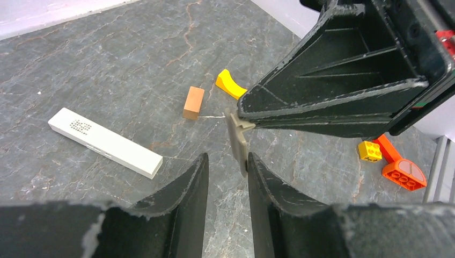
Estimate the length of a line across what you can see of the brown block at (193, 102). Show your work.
Actual size ≈ 5.4 cm
Edge pixels: (189, 119), (197, 88)
Size in the image = √((197 - 189)² + (119 - 88)²) = 32 px
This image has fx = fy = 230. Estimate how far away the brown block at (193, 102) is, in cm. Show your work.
Distance from the camera = focal length × actual size / size in the image = 230 × 5.4 / 32 = 38.8 cm
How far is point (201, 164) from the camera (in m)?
0.120
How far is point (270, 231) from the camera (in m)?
0.067
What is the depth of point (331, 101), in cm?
10.6
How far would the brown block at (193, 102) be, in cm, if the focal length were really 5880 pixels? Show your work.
Distance from the camera = focal length × actual size / size in the image = 5880 × 5.4 / 32 = 992.3 cm
